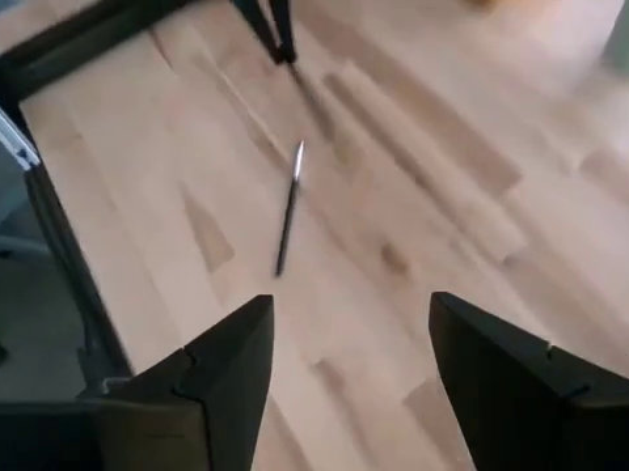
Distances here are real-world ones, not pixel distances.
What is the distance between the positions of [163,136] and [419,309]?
336 millimetres

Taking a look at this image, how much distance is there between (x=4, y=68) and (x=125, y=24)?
0.154 metres

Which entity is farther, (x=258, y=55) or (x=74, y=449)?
(x=258, y=55)

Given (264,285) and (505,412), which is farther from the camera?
(264,285)

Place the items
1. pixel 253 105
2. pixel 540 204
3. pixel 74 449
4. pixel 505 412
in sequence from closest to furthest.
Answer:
pixel 74 449
pixel 505 412
pixel 540 204
pixel 253 105

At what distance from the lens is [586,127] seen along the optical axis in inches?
16.13

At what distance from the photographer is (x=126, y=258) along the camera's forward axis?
1.399 feet

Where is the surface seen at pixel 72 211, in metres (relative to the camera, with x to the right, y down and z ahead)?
(-0.262, -0.026, 0.458)

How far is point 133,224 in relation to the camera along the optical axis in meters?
0.440

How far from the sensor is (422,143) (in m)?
0.429

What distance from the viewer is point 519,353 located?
0.070 meters

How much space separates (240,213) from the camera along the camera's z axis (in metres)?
0.427

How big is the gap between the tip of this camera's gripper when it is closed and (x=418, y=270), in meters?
0.282

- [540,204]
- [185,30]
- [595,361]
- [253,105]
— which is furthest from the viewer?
[185,30]

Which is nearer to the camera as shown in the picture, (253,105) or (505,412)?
(505,412)

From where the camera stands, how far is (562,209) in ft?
1.252

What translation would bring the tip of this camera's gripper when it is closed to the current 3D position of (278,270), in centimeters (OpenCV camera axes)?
(-4.5, 1.4, 28.7)

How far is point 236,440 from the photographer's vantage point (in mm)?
73

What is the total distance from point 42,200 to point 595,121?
1.922 feet

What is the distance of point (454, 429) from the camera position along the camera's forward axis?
0.325 m

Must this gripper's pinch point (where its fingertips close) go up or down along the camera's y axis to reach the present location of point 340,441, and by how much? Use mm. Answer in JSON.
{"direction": "down", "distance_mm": 145}

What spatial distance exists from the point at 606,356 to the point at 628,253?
0.308ft

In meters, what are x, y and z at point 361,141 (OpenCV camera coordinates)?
(0.048, -0.097, 0.440)

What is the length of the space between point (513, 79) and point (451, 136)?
98 mm

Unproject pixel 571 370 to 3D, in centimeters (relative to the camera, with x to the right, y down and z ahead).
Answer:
(4.0, 2.1, 6.4)

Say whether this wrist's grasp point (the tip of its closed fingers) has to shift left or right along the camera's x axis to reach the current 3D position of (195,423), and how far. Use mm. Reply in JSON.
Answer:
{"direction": "left", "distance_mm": 27}

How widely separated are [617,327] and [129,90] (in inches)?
22.13
